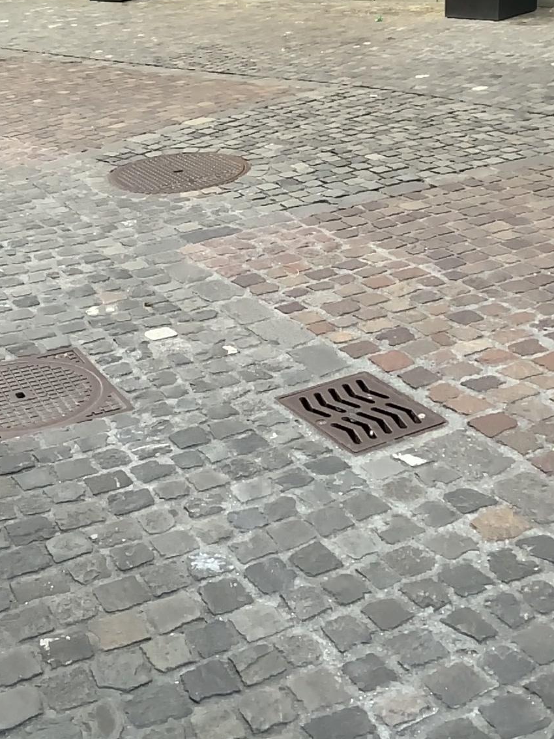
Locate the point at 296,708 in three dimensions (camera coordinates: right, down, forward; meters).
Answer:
(0.03, 0.58, 1.83)

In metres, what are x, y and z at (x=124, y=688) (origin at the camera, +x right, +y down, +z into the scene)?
(-0.27, 0.56, 1.88)

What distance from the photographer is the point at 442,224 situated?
13.9 feet

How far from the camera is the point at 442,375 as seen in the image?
3023 millimetres

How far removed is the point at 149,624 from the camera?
2041 millimetres

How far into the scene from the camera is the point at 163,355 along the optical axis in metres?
3.22

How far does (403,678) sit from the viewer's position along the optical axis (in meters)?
1.88

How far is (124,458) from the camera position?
2.64 m

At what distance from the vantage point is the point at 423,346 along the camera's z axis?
321 centimetres

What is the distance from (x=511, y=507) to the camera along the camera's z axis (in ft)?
7.77

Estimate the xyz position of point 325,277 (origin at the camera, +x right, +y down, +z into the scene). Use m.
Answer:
(0.18, -0.34, 3.79)

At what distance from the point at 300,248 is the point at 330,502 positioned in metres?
1.83

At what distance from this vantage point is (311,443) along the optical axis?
106 inches
